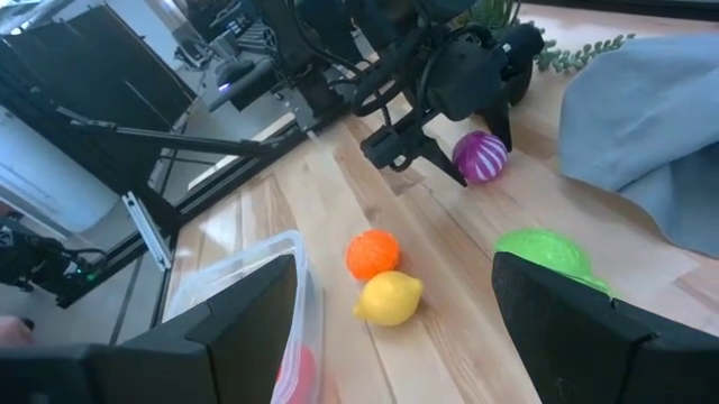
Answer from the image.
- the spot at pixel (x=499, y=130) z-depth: 36.6 cm
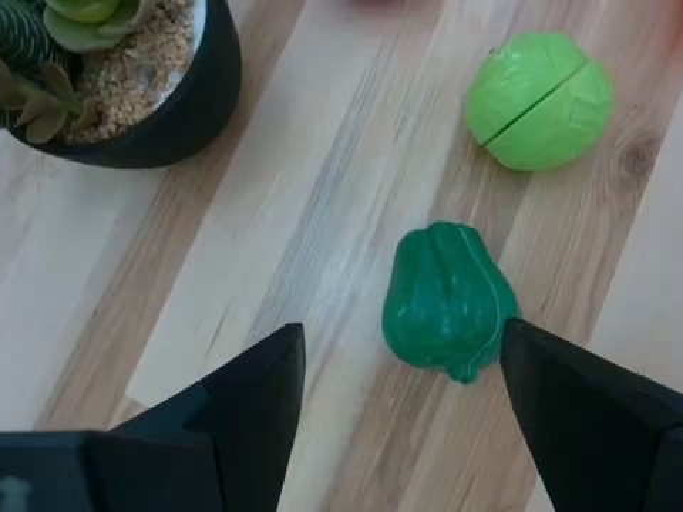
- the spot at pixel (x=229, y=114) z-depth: 20.8 cm
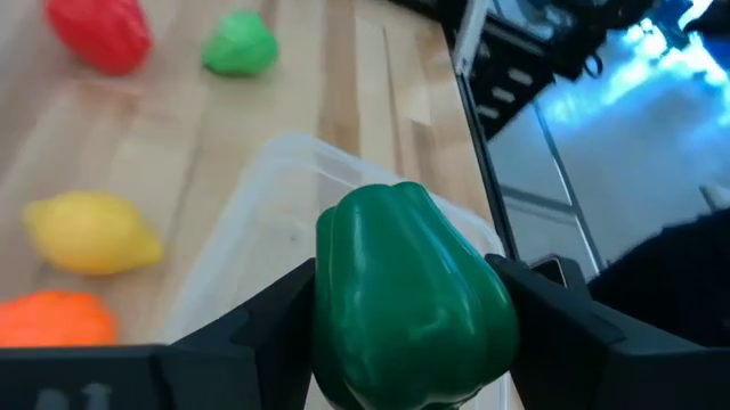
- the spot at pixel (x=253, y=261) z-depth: 24.2 cm
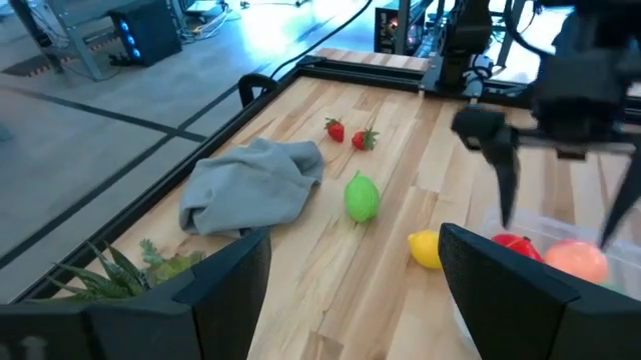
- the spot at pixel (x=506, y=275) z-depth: 7.1 cm
